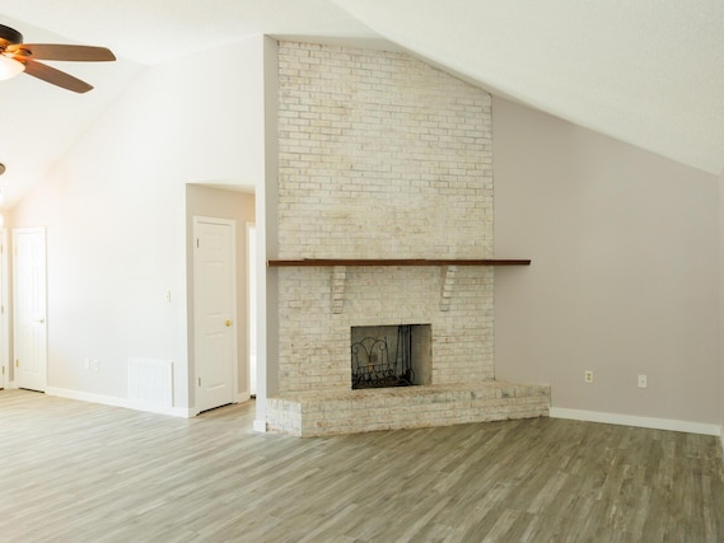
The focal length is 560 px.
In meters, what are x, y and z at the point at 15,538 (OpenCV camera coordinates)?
(-2.01, 1.55, 3.23)

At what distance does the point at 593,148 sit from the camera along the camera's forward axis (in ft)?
18.3

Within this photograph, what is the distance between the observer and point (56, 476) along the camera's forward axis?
13.9 ft

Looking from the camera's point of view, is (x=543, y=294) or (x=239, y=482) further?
(x=543, y=294)

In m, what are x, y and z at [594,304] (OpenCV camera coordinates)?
(2.34, 0.33, 5.57)

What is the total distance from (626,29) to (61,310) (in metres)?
6.87

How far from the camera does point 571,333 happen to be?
224 inches

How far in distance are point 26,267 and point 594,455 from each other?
7.13 m

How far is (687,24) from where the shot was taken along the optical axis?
1.95 meters

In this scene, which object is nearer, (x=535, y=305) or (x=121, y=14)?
(x=121, y=14)

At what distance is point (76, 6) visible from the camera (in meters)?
4.64

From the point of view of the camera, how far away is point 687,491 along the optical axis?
3.82 metres

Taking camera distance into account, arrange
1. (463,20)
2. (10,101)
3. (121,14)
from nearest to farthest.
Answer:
(463,20) < (121,14) < (10,101)

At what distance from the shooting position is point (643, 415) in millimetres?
5362

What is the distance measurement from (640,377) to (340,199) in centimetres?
341

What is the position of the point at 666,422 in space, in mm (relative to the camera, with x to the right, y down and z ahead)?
(2876, 1432, 5252)

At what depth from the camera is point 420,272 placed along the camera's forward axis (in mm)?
5908

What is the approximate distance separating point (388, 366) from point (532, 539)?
3295mm

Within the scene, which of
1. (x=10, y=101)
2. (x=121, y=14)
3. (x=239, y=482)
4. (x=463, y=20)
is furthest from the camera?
(x=10, y=101)

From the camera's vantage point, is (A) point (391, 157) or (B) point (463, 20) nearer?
(B) point (463, 20)

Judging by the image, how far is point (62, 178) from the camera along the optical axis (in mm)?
6884

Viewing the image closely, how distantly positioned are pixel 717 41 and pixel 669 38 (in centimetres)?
19

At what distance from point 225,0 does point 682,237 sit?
4609 millimetres
